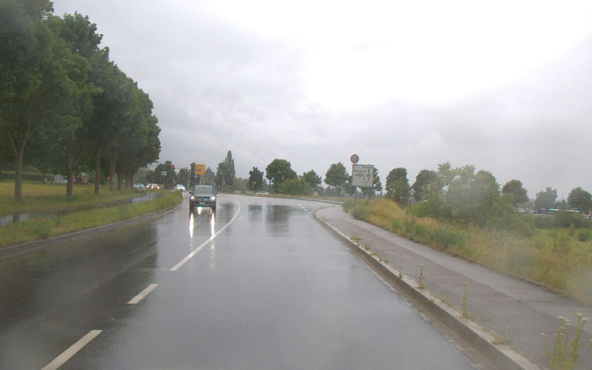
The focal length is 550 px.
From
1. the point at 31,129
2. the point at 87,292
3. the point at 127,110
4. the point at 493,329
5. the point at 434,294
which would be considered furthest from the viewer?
the point at 127,110

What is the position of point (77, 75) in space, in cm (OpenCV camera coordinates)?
(-1139, -545, 2865)

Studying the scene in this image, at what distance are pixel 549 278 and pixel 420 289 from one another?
7.13 ft

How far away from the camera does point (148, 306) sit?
7.27 metres

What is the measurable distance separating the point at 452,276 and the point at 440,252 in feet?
12.5

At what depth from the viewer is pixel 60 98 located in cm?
2829

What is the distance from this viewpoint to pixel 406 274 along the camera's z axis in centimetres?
953

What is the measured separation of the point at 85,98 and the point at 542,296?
88.1 ft

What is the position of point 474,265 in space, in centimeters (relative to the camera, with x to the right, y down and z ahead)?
(348, 150, 1086)

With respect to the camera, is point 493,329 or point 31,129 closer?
point 493,329

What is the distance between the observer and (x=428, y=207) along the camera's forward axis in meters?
27.3

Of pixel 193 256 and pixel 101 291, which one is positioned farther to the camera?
pixel 193 256

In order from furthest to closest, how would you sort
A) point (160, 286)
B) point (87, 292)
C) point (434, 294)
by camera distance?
point (160, 286), point (87, 292), point (434, 294)

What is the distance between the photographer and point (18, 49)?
59.6 ft

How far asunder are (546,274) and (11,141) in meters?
29.6

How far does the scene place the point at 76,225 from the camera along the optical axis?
1803 centimetres

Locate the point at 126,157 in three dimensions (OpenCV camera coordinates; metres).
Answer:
(-20.11, -3.06, 65.45)

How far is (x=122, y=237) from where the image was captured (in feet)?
73.3

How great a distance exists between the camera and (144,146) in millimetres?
58743

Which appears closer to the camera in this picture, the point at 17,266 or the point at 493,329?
the point at 493,329

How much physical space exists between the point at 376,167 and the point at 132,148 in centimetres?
3006

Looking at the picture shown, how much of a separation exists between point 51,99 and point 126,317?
2394cm

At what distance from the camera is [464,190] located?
88.6 ft
